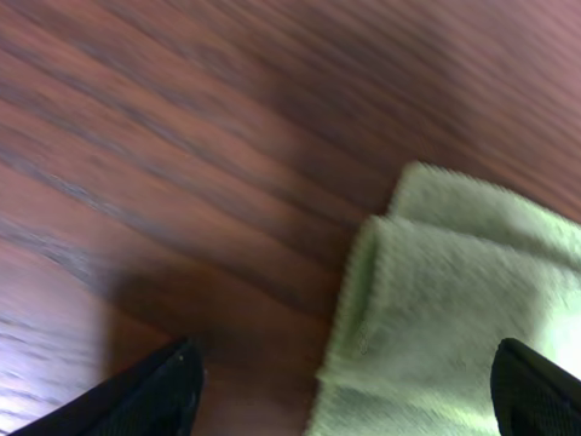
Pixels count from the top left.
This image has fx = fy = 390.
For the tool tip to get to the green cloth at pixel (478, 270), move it 1.7in right, 0.0in up and 1.4in forward.
